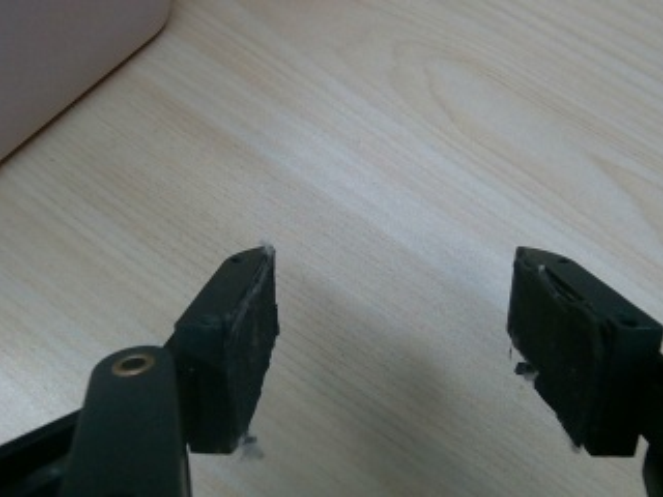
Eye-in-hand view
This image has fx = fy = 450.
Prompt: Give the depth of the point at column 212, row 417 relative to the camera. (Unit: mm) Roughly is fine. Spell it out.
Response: Seventy millimetres.

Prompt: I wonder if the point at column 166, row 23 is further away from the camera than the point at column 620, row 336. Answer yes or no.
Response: Yes.

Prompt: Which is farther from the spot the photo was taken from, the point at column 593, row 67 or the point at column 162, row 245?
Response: The point at column 593, row 67.

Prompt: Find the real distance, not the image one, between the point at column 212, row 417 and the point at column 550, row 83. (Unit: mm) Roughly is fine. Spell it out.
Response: One hundred sixty-five millimetres.

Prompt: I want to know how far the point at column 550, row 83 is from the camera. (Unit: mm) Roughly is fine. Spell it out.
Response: One hundred sixty-six millimetres.

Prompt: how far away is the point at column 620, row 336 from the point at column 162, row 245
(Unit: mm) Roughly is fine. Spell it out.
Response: One hundred eighteen millimetres.

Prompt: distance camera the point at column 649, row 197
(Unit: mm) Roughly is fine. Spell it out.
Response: One hundred fifty-one millimetres.

